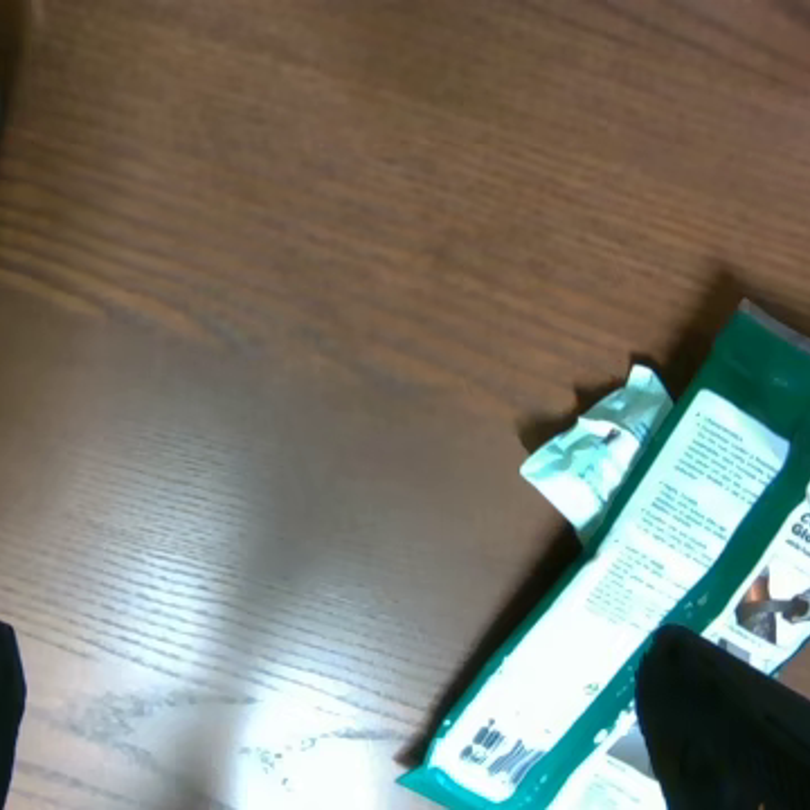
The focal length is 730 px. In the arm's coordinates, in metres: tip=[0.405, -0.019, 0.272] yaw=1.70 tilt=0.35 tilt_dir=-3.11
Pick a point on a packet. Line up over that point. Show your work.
Packet: pixel (577, 469)
Spot straight below the gripper: (299, 410)
Offset right in the picture ≈ 0.135 m
Offset up in the picture ≈ -0.025 m
Picture right, in the arm's axes = (cos(yaw), sin(yaw)) = (cos(1.70), sin(1.70)) = (-0.129, 0.992)
Picture up, in the arm's axes = (-sin(yaw), cos(yaw)) = (-0.992, -0.129)
Move = offset right · picture right + offset up · picture up = 0.135 · (-0.129, 0.992) + (-0.025) · (-0.992, -0.129) = (0.007, 0.137) m
New position = tip + move = (0.405, -0.019) + (0.007, 0.137) = (0.412, 0.118) m
Length of the move = √(0.007² + 0.137²) = 0.137 m
Lined up to begin with (within 0.02 m)? 0.137 ≥ 0.02, so no
